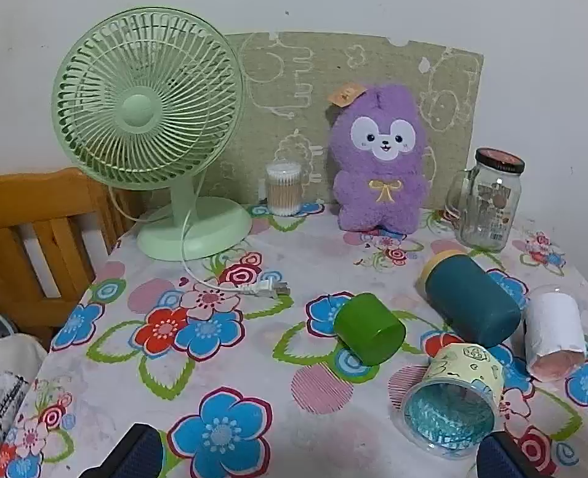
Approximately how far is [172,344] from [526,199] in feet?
2.09

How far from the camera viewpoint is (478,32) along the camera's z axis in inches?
18.95

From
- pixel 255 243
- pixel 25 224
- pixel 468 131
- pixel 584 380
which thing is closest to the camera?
pixel 584 380

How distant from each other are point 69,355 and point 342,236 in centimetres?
38.3

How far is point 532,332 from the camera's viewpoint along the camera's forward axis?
289 millimetres

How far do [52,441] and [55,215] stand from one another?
0.47 m

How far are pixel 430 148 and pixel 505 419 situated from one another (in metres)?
0.44

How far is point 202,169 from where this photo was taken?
0.43 m

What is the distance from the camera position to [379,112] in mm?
511

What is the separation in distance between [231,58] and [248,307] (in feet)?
0.88

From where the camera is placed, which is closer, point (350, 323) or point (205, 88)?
point (350, 323)

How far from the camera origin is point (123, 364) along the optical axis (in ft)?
1.08

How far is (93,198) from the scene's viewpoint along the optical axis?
58.5 centimetres

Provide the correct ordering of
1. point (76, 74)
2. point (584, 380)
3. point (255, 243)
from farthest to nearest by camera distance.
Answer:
point (255, 243) → point (76, 74) → point (584, 380)

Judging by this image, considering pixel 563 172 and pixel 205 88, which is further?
pixel 563 172

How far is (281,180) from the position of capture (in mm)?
564

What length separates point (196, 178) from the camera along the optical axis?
52.2 cm

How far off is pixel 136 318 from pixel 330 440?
0.821ft

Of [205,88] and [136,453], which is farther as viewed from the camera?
[205,88]

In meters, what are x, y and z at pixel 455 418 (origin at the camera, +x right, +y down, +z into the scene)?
(0.134, 0.143, 0.264)

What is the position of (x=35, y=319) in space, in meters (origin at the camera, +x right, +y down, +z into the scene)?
(-0.610, 0.151, 0.724)

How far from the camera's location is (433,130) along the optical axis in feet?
1.86

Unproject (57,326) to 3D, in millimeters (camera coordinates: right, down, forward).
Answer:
(-544, 168, 727)
